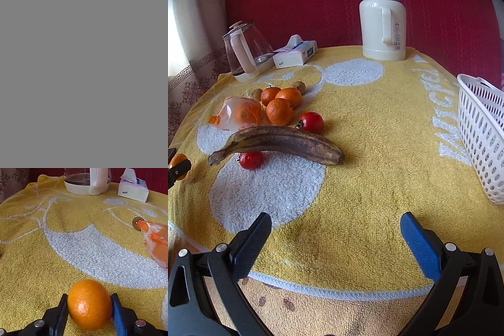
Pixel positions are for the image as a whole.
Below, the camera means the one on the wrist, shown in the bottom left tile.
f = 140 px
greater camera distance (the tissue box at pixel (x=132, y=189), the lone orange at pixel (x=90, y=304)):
tissue box
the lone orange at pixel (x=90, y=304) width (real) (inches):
1.3
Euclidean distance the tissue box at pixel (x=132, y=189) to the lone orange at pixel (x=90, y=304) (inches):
14.8
